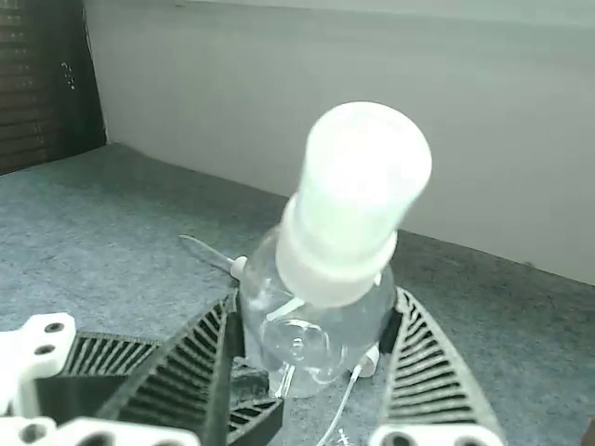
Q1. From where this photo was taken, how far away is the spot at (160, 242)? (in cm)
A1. 48.0

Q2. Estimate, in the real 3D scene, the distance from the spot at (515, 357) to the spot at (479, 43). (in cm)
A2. 29.1

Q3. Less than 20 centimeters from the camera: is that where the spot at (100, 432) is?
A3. Yes

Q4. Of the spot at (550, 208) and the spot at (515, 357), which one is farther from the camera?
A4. spot at (550, 208)

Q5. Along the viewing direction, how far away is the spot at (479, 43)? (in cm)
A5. 40.7

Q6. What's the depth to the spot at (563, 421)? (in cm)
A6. 29.1

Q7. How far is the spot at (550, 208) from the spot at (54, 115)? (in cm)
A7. 72.4

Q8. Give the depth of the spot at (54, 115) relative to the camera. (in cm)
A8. 68.2

